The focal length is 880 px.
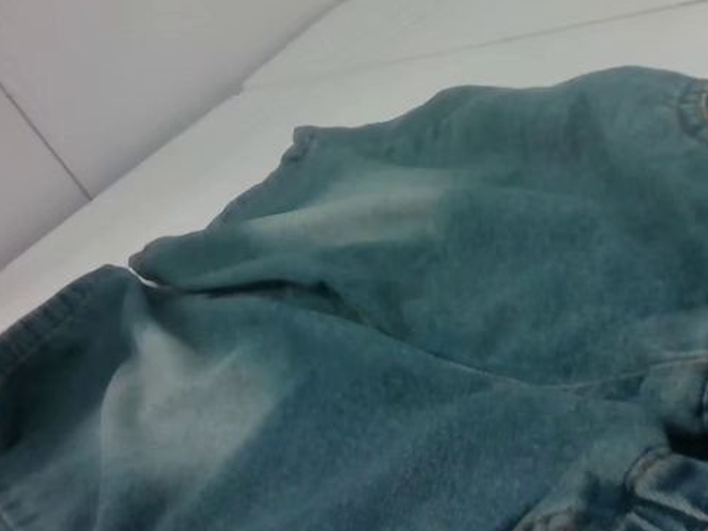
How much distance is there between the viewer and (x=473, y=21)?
0.72m

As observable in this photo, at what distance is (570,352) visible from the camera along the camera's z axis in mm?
293

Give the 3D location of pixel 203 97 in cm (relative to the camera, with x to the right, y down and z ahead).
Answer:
(-15.8, -17.8, 94.1)

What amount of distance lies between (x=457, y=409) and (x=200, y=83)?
0.71 meters

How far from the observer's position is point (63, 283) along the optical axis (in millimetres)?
696

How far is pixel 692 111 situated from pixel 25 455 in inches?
14.15

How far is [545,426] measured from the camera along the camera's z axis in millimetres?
270

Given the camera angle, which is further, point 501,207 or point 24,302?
point 24,302

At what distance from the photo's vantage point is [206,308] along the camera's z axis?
47.7cm

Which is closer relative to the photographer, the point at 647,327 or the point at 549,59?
the point at 647,327

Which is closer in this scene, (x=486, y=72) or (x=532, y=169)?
(x=532, y=169)

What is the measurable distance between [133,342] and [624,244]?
0.29 metres

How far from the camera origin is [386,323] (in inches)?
14.44

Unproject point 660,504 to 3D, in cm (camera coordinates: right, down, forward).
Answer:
(7.7, 6.0, 22.0)

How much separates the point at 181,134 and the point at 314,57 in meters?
0.16

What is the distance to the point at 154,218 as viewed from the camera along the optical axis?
2.375 feet

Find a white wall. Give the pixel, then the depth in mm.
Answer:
[101,13], 864 mm

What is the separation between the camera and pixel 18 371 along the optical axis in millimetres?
501
